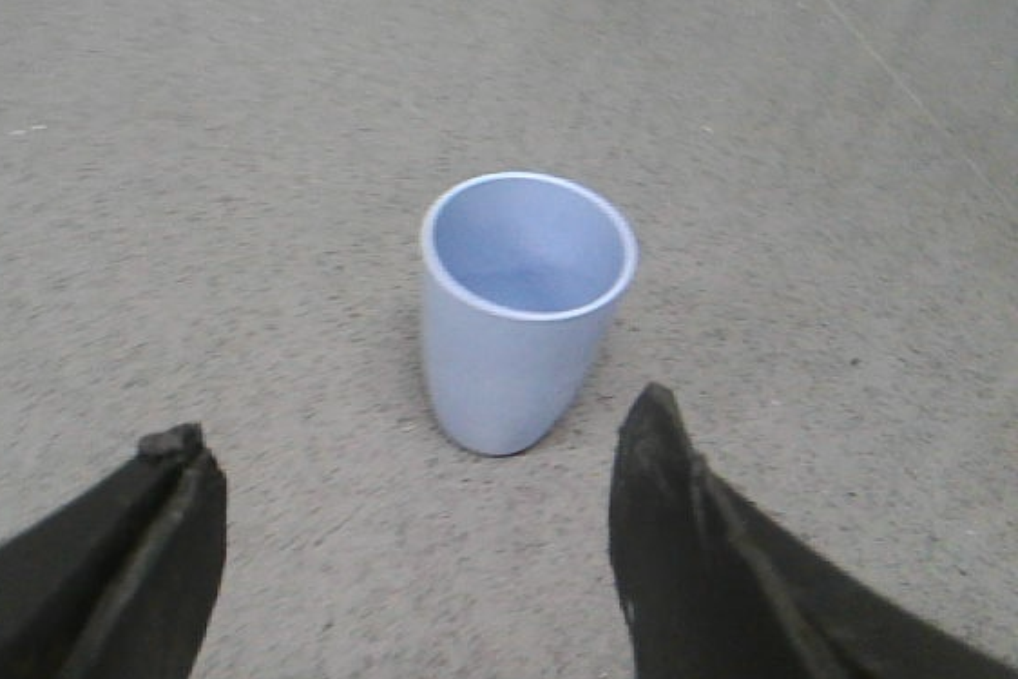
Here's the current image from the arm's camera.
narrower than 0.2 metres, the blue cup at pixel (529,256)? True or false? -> true
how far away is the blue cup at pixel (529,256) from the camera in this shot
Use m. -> 0.376
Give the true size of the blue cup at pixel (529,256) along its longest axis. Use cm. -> 11.7
